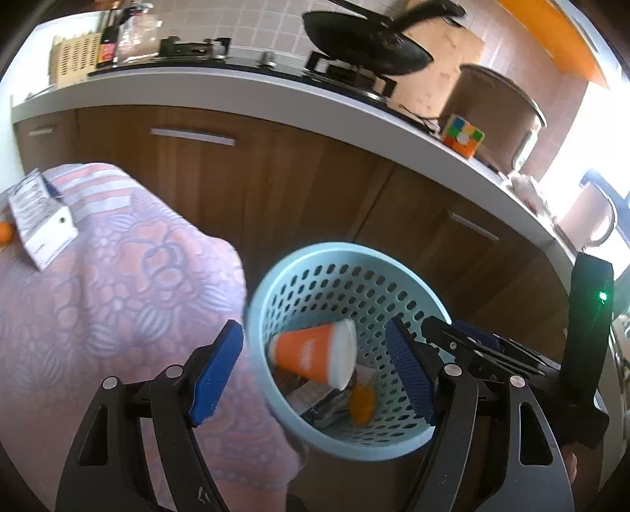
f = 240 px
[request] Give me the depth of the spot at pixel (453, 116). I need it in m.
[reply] Around 0.284 m.
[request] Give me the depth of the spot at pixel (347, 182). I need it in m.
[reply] Around 0.345 m.
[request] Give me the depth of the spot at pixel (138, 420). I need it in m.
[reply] Around 0.055 m.
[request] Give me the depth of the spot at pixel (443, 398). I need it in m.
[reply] Around 0.063 m.
